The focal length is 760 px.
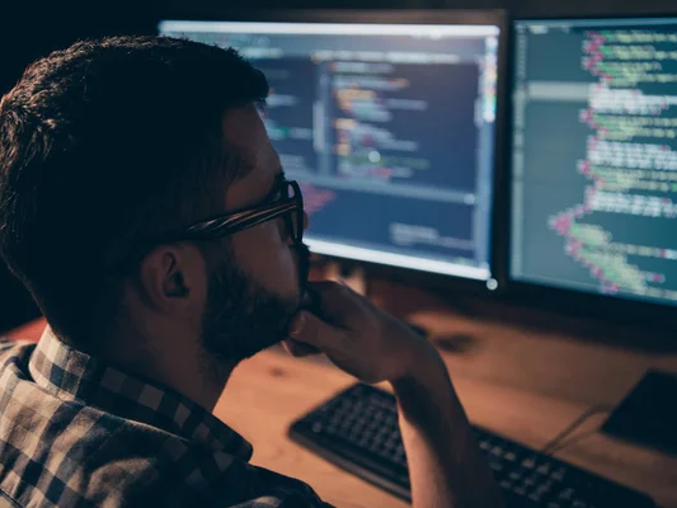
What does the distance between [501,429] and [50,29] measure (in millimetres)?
1153

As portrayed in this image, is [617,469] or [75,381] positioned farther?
[617,469]

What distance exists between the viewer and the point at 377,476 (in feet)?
3.13

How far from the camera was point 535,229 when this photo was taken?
1.16 m

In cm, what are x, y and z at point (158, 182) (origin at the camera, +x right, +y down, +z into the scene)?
(-17, -7, 70)

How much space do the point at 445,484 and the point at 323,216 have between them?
1.95 ft

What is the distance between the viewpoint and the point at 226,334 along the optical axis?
815 millimetres

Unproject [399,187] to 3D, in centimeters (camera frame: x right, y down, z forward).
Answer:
(10, -11, 125)

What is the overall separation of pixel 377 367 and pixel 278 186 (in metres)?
0.30

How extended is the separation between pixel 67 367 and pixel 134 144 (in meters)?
0.23

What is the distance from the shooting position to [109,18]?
1.65m

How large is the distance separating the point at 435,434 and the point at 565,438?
0.22m

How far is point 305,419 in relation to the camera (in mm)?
1073

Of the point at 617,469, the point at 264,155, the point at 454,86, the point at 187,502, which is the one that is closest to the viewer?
the point at 187,502

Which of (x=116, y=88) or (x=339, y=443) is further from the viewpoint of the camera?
(x=339, y=443)

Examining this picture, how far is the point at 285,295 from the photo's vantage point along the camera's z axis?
2.85 ft

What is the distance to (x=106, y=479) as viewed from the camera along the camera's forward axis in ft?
2.03

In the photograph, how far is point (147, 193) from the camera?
2.30ft

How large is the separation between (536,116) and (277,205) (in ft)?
1.55

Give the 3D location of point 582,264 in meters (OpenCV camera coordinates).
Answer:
(0.36, 0.02, 1.13)

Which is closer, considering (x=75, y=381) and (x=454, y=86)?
(x=75, y=381)

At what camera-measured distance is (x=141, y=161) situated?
69 cm

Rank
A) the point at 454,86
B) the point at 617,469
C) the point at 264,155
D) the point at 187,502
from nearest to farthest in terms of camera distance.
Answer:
the point at 187,502 < the point at 264,155 < the point at 617,469 < the point at 454,86
